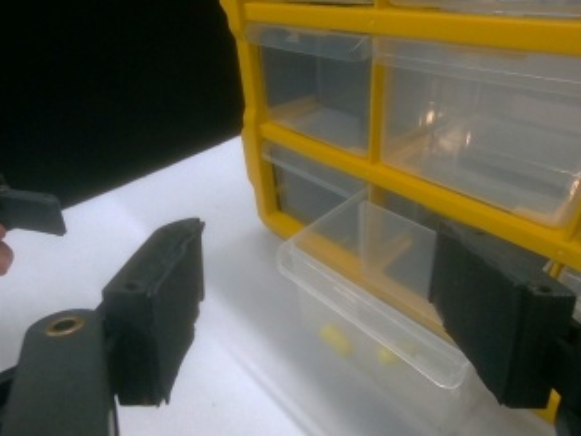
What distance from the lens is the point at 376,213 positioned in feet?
0.88

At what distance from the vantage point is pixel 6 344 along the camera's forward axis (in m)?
0.32

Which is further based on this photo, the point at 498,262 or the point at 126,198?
the point at 126,198

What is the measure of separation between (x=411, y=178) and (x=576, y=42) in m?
0.11

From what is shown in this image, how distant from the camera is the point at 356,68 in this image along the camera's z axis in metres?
0.26

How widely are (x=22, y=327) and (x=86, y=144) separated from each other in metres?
0.24

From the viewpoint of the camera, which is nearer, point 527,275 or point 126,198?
point 527,275

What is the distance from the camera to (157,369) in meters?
0.07

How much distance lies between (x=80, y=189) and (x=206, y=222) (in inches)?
7.57

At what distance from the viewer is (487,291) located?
80mm

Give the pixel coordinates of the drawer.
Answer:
(367,300)

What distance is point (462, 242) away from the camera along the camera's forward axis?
3.51 inches

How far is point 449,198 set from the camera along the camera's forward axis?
237mm

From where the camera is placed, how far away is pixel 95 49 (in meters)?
0.45

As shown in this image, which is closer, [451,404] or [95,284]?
[451,404]

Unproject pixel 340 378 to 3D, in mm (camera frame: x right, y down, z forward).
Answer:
(35, 112, 276)

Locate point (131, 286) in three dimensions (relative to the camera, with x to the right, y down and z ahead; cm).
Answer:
(-2.8, 1.2, 6.8)

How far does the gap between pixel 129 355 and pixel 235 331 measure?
10.09 inches
